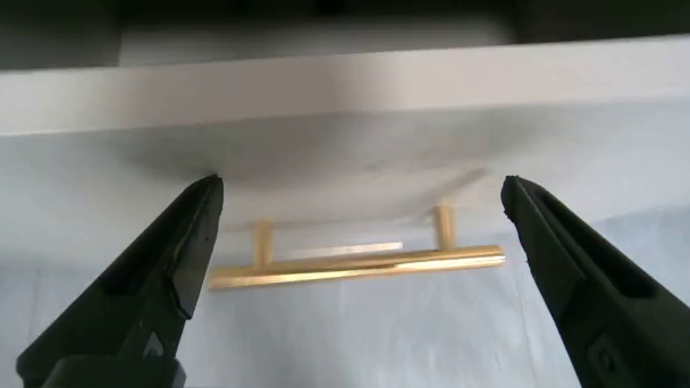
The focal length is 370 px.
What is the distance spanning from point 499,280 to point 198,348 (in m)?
0.519

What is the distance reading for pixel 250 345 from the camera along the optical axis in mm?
597

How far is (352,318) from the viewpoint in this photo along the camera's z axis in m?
0.621

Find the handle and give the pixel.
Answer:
(356,263)

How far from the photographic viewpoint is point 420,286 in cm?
64.4

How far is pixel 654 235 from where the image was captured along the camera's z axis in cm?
68.4

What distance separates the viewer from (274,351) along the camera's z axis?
0.598 meters

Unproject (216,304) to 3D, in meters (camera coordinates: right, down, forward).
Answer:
(-0.210, 0.180, 0.600)

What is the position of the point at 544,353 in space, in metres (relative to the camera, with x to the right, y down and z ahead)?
(0.334, 0.268, 0.628)

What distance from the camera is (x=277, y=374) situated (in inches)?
23.35

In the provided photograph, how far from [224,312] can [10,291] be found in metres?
0.387

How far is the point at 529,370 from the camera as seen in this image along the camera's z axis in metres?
0.620

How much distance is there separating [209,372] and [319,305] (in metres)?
0.202

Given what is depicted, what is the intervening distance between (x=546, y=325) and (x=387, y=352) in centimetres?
28.2

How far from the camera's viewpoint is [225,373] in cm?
58.8
